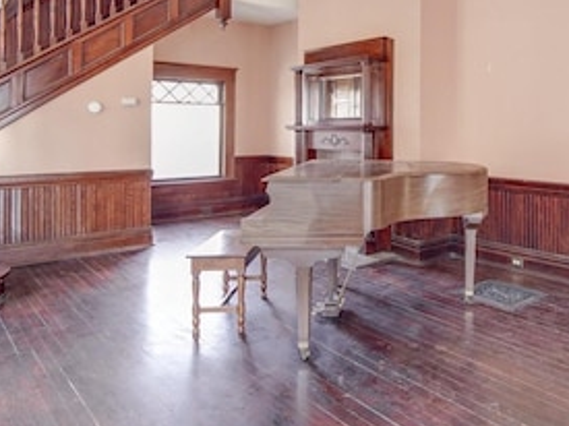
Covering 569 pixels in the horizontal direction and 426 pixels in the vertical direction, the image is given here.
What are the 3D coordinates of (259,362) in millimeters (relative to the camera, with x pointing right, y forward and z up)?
(-77, 3246, -789)

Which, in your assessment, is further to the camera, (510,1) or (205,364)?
(510,1)

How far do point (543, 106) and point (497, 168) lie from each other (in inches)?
29.9

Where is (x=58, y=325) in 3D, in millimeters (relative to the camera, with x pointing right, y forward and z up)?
(-1352, 4134, -666)

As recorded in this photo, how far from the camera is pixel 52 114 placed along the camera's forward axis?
5.82 m

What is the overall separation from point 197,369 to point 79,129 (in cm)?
355

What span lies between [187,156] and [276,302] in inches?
188

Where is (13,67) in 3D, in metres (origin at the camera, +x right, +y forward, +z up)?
(-2.32, 5.47, 1.38)

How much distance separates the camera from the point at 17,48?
5575 millimetres

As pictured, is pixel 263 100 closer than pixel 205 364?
No

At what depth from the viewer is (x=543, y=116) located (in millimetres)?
4196

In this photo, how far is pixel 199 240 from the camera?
6.61 metres

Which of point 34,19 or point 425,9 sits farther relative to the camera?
point 34,19

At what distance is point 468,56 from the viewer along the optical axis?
15.8ft

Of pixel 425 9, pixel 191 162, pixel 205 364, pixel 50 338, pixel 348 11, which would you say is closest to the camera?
pixel 205 364

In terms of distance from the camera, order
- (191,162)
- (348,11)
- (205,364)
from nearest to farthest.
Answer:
1. (205,364)
2. (348,11)
3. (191,162)

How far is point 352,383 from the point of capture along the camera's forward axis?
2898 mm

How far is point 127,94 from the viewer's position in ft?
19.9

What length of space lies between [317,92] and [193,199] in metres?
3.21

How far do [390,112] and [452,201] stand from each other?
188cm

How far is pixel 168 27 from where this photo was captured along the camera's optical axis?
602 cm

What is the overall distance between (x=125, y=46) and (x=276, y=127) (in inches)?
132

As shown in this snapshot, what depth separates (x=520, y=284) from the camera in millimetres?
4142
